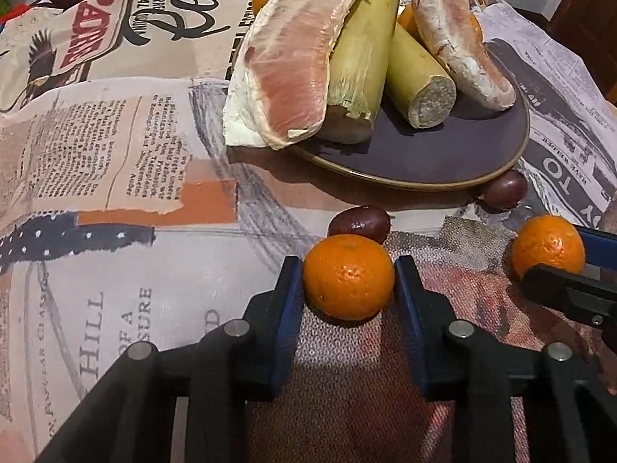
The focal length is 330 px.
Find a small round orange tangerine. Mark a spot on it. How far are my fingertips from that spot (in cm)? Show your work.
Where the fingertips would meet: at (350, 269), depth ≈ 13.1 cm
Small round orange tangerine: at (348, 273), depth ≈ 10.6 cm
Forward = object depth − fingertip depth = 10.6 − 13.1 = -2.5 cm
Right of the fingertips ≈ -0.1 cm
Down from the fingertips ≈ -0.5 cm
Distance = √(forward² + right² + down²) = √((-2.5)² + (-0.1)² + (-0.5)²) = 2.6 cm
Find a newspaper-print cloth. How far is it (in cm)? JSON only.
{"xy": [97, 215], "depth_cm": 11.4}
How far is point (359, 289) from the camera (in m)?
0.105
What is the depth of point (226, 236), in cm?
12.8
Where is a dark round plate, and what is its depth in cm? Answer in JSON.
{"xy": [477, 145], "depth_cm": 18.3}
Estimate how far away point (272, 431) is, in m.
0.087
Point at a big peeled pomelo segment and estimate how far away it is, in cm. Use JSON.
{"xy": [279, 79], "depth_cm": 13.7}
